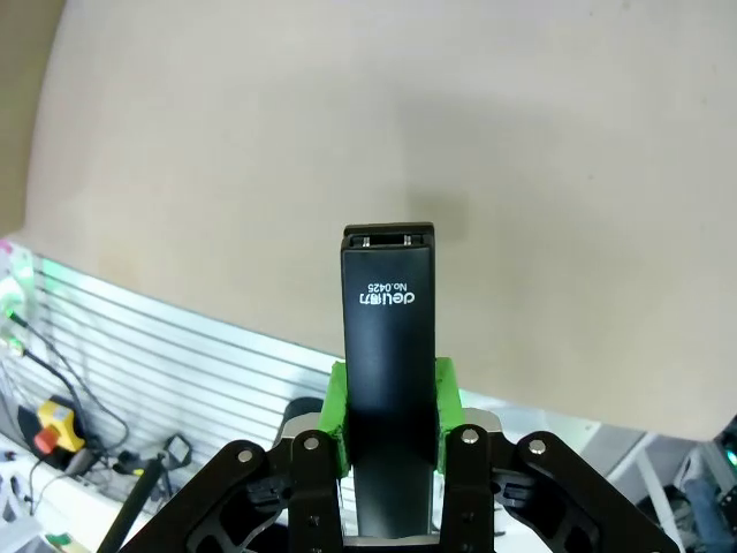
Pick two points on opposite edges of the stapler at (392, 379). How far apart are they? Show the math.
Actual span: about 2.6 cm
Opposite edges: (347, 381), (434, 379)
Apparent span = sqrt((434 - 347)^2 + (381 - 379)^2) = 87 px
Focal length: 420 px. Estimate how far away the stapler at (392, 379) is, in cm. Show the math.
Distance = focal length * actual span / apparent span = 420 * 2.6 / 87 = 12.6 cm
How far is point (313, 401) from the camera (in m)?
0.511
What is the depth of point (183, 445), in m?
0.574
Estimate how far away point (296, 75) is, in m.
0.226
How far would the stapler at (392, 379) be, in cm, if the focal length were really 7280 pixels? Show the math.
Distance = focal length * actual span / apparent span = 7280 * 2.6 / 87 = 217.6 cm
